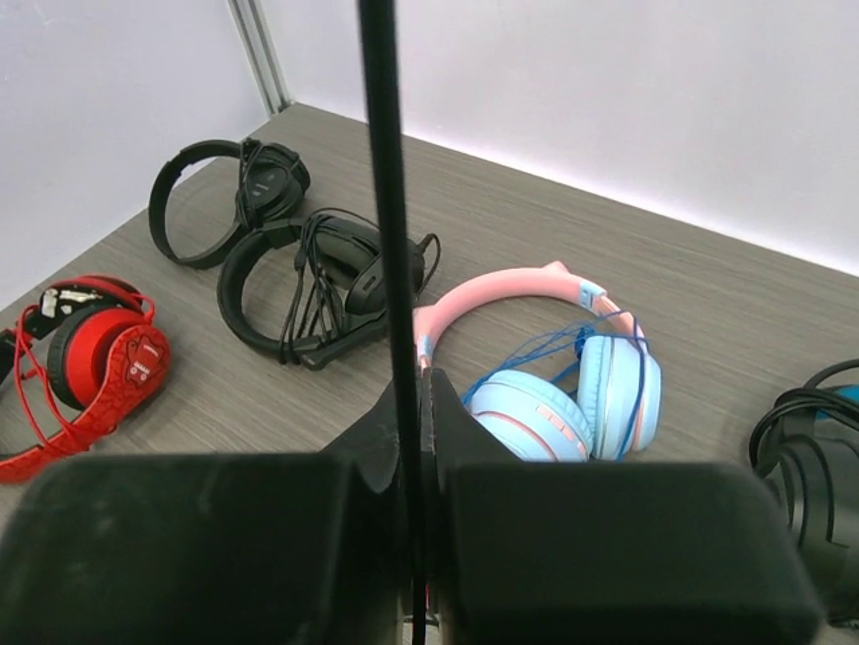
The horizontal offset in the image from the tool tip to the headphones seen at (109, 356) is 0.249 metres to the left.
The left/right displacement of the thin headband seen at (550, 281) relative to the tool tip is 0.110 metres to the right.
